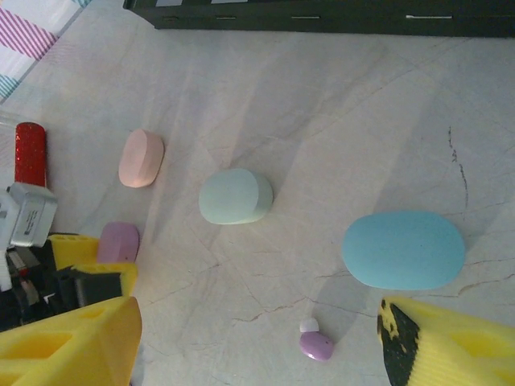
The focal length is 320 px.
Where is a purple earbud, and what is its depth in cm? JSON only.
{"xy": [316, 346], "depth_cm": 19.4}
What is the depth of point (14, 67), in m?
0.619
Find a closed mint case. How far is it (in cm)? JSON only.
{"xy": [235, 196], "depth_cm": 23.0}
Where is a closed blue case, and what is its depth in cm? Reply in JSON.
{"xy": [402, 250], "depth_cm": 16.0}
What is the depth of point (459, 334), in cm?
6.8
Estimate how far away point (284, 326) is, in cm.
22.3
